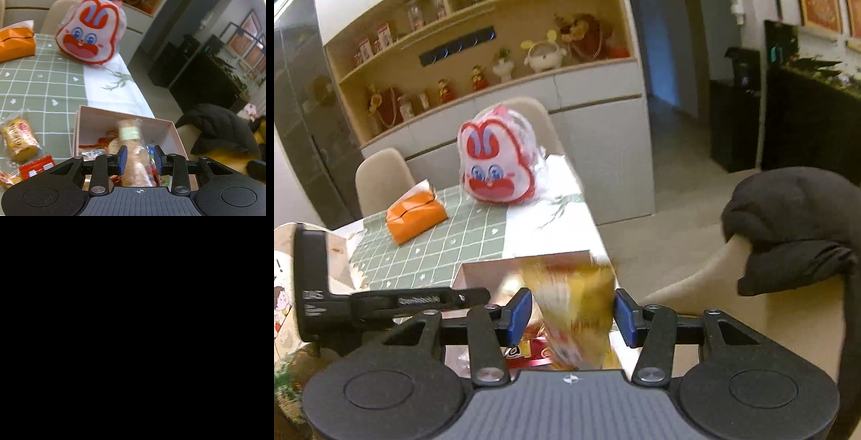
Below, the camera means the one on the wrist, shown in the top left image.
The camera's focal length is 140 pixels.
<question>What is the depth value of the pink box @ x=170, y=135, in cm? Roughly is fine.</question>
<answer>~29 cm</answer>
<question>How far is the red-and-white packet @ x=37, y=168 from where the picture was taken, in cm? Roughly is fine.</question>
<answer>~16 cm</answer>
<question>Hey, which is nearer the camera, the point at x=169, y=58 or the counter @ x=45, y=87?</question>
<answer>The counter @ x=45, y=87</answer>
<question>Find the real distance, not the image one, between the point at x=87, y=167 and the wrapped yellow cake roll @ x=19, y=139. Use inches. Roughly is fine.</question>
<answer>~6 in</answer>
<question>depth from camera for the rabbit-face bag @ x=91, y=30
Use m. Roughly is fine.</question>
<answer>~0.35 m</answer>
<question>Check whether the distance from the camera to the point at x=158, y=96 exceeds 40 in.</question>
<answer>Yes</answer>
